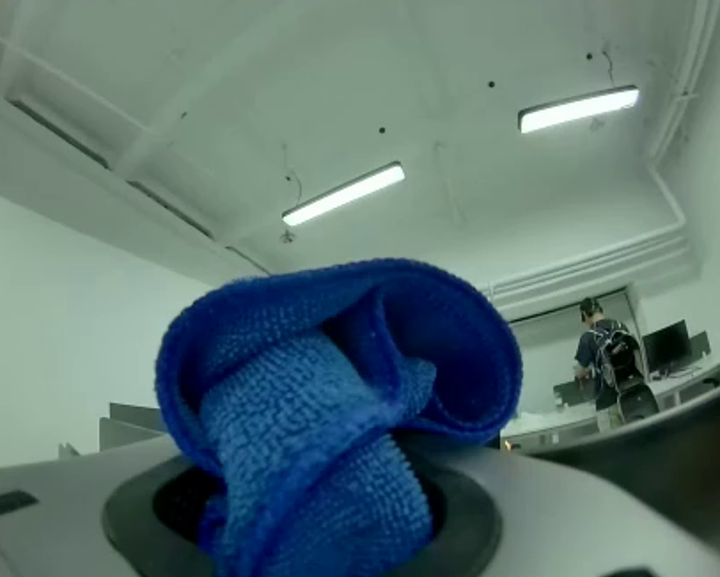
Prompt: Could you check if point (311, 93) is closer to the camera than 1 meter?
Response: no

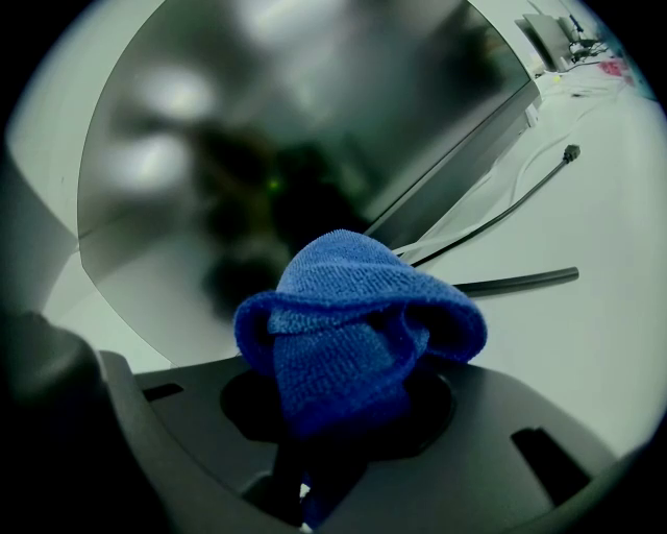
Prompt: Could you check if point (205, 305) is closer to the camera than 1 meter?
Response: yes

